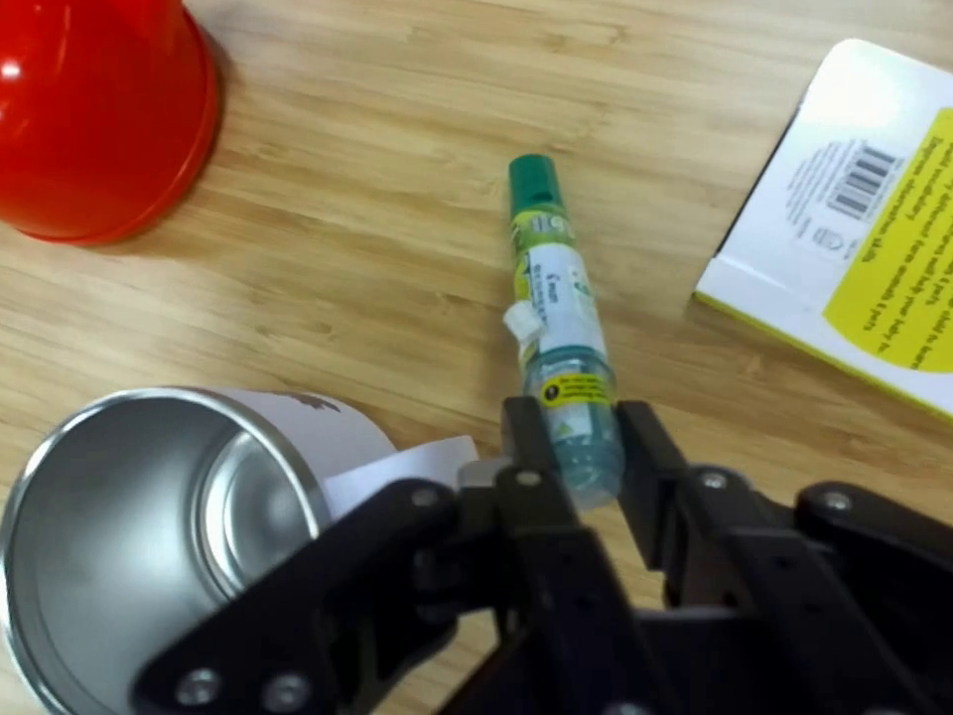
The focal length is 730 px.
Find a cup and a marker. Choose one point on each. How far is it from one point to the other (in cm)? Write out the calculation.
Cup: at (105, 556), depth ≈ 22.4 cm
Marker: at (558, 289), depth ≈ 19.0 cm
Gap in the image plane ≈ 15.5 cm
Depth gap = 22.4 − 19.0 = 3.4 cm
Straight-line distance = √(gap in the image plane² + depth gap²) = √(15.5² + 3.4²) = 15.9 cm
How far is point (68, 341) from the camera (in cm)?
29.2
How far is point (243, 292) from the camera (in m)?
0.277
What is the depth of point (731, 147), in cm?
24.3
